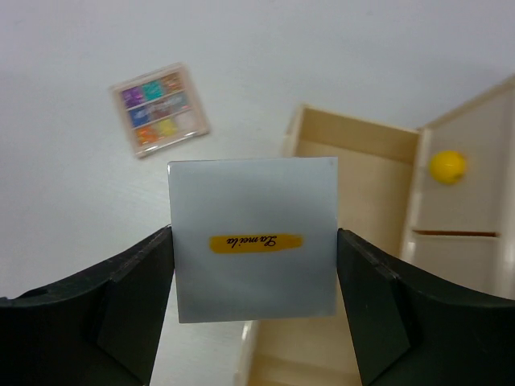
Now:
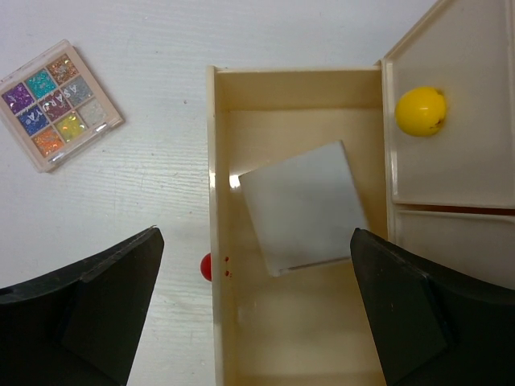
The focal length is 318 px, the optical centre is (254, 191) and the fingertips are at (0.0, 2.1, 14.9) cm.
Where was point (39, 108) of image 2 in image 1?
[147, 108]
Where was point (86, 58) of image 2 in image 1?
[192, 79]
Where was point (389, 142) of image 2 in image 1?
[415, 187]
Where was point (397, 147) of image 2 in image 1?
[422, 190]
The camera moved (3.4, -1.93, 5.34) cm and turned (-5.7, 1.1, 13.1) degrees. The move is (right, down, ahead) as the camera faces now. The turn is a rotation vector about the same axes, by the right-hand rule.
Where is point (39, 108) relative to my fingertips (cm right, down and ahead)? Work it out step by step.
Match in image 1: (147, 108)
Lens distortion: small
Corrected for the turn = (147, 108) rotated by (5.7, -1.1, -13.1) degrees = (117, 101)
Disparity in x = 117 - 39 = 78 px
Pixels from centre = 117 - 254 = -137 px
Depth = (focal length * move right - pixels from centre * move ahead) / disparity = (318 * 3.4 - (-137) * 5.34) / 78 = (1081.2 - (-731.58)) / 78 = 1812.78 / 78 = 23.2 cm
Right of the camera: about -15.9 cm
Down from the camera: about -6.2 cm
From the fingertips = (right, down, depth) - fingertips = (-15.9, -6.2, 23.2) - (0.0, 2.1, 14.9) = (-15.9, -8.3, 8.3) cm
If I closed now, would that point be between the fingertips? no
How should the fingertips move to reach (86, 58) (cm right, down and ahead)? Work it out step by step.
Match in image 1: (192, 79)
Lens distortion: small
Corrected for the turn = (192, 79) rotated by (5.7, -1.1, -13.1) degrees = (155, 60)
Disparity in x = 155 - 86 = 69 px
Pixels from centre = 155 - 254 = -99 px
Depth = (focal length * move right - pixels from centre * move ahead) / disparity = (318 * 3.4 - (-99) * 5.34) / 69 = (1081.2 - (-528.66)) / 69 = 1609.86 / 69 = 23.3 cm
Right of the camera: about -12.5 cm
Down from the camera: about -9.9 cm
From the fingertips = (right, down, depth) - fingertips = (-12.5, -9.9, 23.3) - (0.0, 2.1, 14.9) = (-12.5, -12.0, 8.4) cm
If I closed now, would that point be between the fingertips? no
